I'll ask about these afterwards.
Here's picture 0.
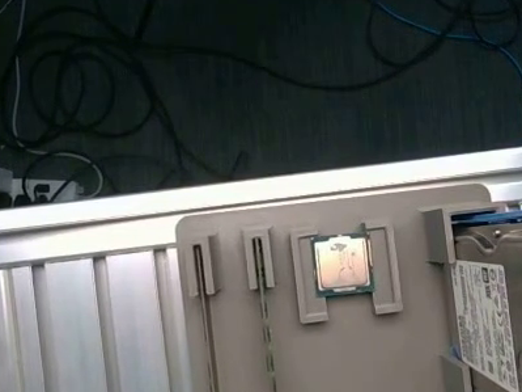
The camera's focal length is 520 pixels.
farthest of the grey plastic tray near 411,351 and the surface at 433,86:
surface at 433,86
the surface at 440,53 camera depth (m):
1.159
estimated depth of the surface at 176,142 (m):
1.173
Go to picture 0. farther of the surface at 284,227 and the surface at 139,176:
surface at 139,176
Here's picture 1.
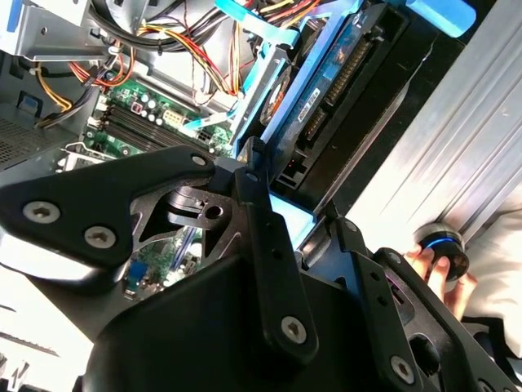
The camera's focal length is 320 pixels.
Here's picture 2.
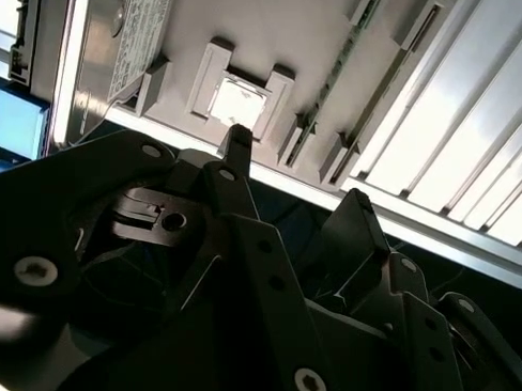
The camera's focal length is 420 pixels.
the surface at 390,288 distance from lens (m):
0.108
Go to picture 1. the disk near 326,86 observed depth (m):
0.128
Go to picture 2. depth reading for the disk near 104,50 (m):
0.191
